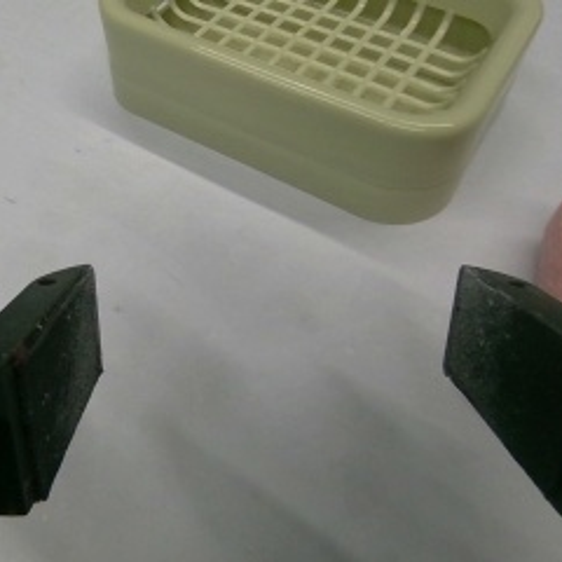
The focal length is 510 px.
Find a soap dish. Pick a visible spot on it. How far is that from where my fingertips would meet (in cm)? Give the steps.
Where the fingertips would meet: pixel (270, 319), depth ≈ 11.2 cm
Soap dish: pixel (312, 113), depth ≈ 13.2 cm
Ahead = object depth − fingertip depth = 13.2 − 11.2 = 2.0 cm
Right of the fingertips ≈ 1.3 cm
Down from the fingertips ≈ -5.2 cm
Total distance = √(ahead² + right² + down²) = √(2.0² + 1.3² + (-5.2)²) = 5.7 cm
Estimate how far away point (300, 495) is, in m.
0.110
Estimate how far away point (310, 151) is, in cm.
14.1
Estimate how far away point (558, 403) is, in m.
0.070
